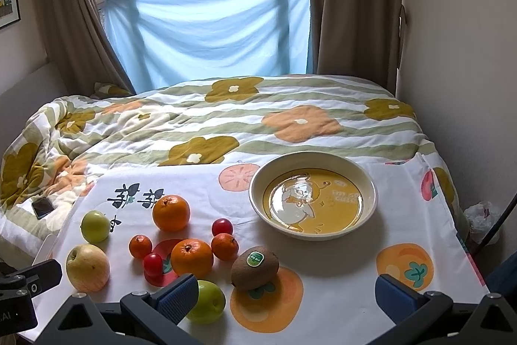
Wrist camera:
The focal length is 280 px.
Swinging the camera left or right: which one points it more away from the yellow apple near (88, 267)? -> right
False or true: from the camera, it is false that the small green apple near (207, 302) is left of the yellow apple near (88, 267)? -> true
